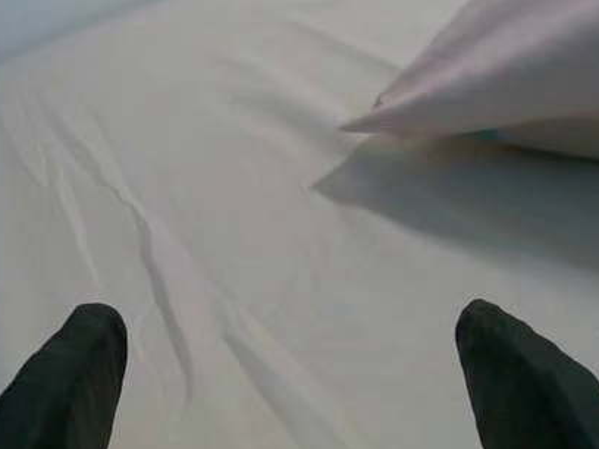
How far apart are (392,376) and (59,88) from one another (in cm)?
55.6

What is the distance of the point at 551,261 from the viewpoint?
0.335 metres

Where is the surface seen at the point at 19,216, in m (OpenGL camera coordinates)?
(-0.234, 0.007, -0.490)

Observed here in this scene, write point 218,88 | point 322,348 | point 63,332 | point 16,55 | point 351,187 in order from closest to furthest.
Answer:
point 63,332
point 322,348
point 351,187
point 218,88
point 16,55

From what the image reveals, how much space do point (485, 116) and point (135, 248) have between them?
246 mm

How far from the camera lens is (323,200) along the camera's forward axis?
0.425 metres

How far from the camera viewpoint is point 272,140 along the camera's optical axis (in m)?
0.505

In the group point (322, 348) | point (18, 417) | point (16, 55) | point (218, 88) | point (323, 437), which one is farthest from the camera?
point (16, 55)

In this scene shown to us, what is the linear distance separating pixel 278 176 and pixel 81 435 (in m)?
0.390

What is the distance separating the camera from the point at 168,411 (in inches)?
12.09

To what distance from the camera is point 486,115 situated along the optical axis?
0.320m

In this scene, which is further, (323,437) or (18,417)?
(323,437)

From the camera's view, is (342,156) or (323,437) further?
(342,156)

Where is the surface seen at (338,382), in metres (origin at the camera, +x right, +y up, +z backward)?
(0.019, -0.079, -0.303)

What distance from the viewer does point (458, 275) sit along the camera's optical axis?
0.342 m

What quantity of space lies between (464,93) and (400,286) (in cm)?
10.8

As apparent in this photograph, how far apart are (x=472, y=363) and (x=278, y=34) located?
2.043 ft

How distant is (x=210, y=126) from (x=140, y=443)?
318 mm

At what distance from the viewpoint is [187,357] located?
33.4 centimetres

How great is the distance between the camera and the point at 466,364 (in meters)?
0.106

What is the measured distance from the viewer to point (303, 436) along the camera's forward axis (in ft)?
0.926

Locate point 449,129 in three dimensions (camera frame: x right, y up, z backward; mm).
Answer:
(81, 51, -347)

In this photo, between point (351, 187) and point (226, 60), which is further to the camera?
point (226, 60)
